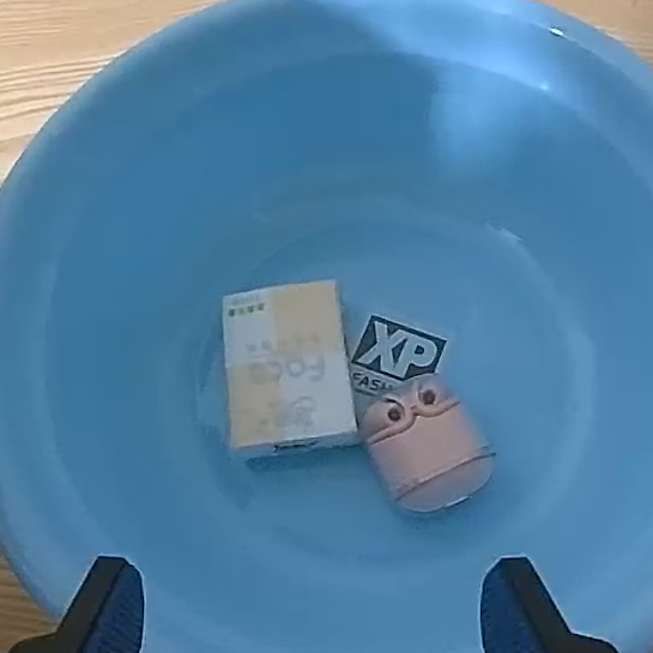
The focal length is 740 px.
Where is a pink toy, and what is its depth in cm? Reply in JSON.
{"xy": [424, 455], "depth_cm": 24.9}
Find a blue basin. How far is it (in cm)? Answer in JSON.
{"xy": [191, 132], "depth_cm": 25.9}
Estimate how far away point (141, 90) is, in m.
0.239
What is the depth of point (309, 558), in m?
0.253
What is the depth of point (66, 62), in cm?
39.3
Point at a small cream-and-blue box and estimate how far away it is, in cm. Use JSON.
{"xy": [289, 372], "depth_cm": 26.1}
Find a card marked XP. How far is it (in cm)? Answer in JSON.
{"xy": [403, 350], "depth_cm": 28.4}
